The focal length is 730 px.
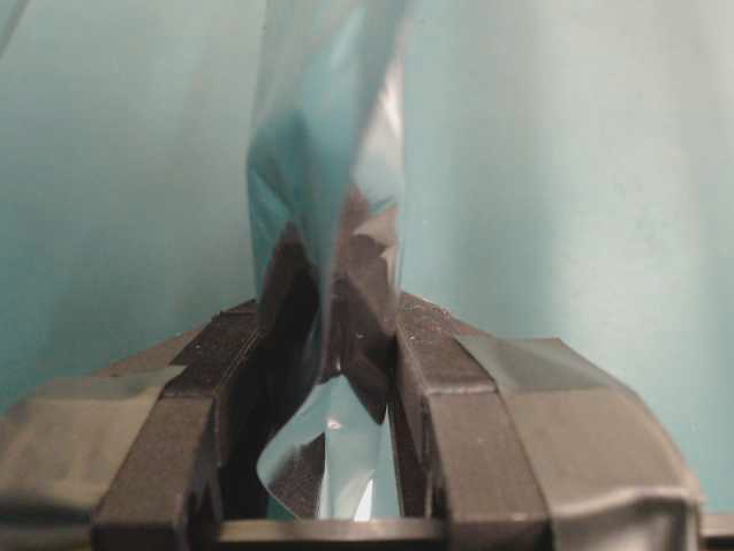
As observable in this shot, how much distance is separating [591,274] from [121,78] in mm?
151

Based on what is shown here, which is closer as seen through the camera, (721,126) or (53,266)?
(53,266)

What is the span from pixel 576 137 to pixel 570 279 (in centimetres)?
5.2

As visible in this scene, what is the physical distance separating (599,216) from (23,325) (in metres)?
0.16

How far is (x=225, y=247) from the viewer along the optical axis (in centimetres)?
19.3

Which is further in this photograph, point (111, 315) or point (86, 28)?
point (86, 28)

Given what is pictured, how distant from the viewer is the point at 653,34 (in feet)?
0.84

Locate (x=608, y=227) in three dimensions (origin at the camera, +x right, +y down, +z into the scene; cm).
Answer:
(6.8, -1.3, 20.7)

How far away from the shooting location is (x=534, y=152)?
0.22 meters

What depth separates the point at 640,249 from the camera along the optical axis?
204mm

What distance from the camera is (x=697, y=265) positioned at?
0.664 ft

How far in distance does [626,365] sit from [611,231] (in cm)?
4.2

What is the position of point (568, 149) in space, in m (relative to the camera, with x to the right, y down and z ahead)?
(0.061, -0.038, 0.222)

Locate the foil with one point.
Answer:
(327, 229)

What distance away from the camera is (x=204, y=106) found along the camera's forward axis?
0.719 feet

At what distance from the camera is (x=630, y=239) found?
0.21 m

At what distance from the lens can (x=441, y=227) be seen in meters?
0.20

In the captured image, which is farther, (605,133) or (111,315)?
(605,133)
